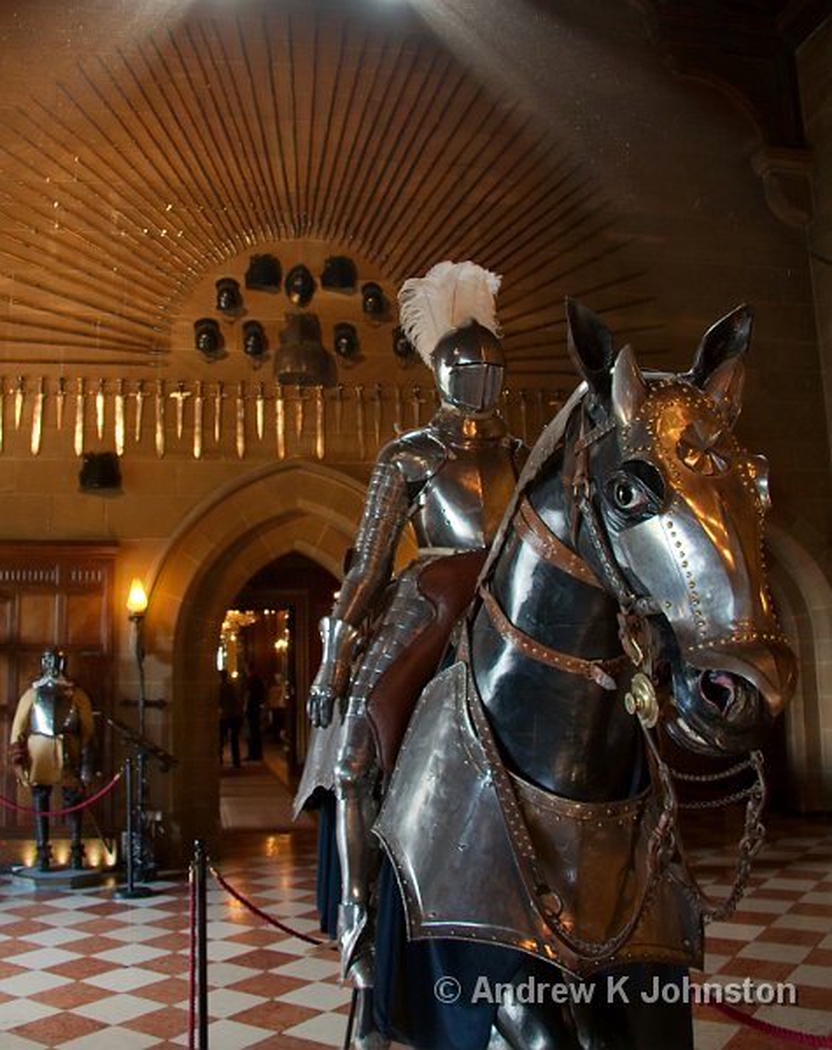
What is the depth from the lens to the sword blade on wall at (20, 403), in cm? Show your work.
Edges: (19, 377), (19, 428)
Real size across the line of sight ≈ 37.6 cm
Size in pixels = 428 − 377 = 51 px
Focal length ≈ 960 px
Depth = focal length × real size / size in pixels = 960 × 37.6 / 51 = 707.8 cm
